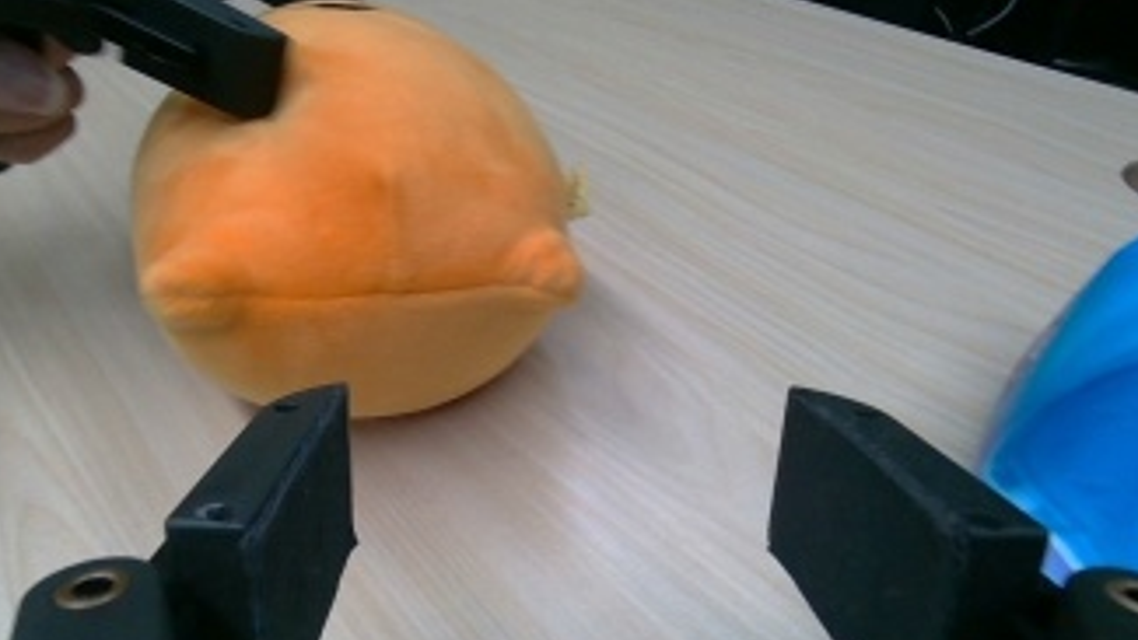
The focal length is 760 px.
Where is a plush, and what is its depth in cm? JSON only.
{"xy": [358, 260], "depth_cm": 18.6}
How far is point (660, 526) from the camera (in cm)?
21.5
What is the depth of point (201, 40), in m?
0.18
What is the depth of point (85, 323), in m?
0.29
